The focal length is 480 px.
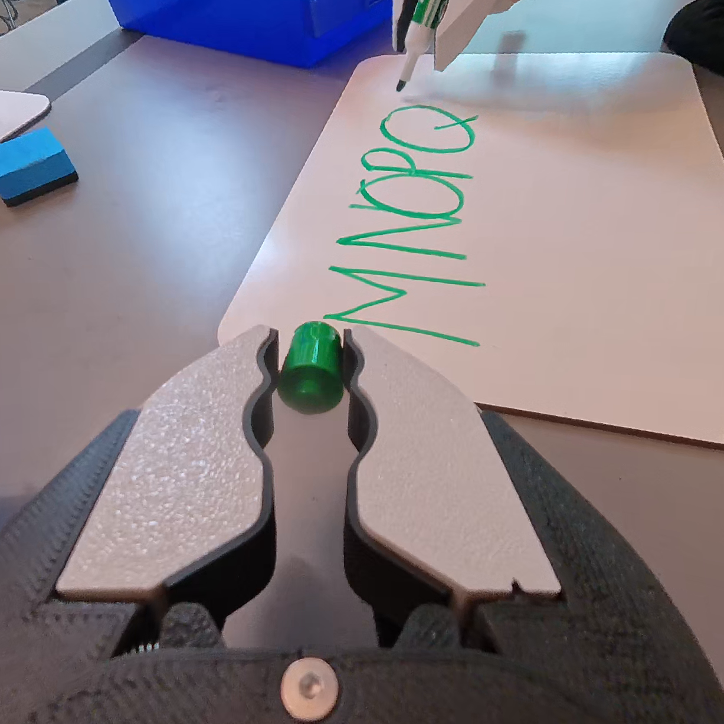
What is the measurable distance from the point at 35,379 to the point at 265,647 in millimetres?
157

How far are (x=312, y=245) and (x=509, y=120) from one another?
16.7 centimetres

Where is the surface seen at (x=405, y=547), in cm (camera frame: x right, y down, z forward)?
(0.6, 2.7, 7.0)

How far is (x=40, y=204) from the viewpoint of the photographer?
0.948 feet

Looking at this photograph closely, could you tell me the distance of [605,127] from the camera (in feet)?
1.015

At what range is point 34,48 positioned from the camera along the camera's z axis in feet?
1.529

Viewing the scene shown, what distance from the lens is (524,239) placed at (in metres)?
0.248

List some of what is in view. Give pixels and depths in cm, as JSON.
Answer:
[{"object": "counter", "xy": [114, 288], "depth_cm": 23.8}, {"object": "whiteboard", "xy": [604, 227], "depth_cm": 25.1}, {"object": "green cap", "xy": [310, 370], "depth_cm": 12.3}]

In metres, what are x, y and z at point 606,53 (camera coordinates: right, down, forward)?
(0.174, -0.224, 0.371)

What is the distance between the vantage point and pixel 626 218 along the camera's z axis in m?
0.255

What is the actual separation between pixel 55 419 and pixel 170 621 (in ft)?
0.564

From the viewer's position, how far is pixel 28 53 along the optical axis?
18.11 inches

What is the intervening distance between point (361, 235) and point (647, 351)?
14.0 cm

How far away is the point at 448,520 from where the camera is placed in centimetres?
7.5

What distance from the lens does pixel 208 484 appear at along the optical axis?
0.249 feet
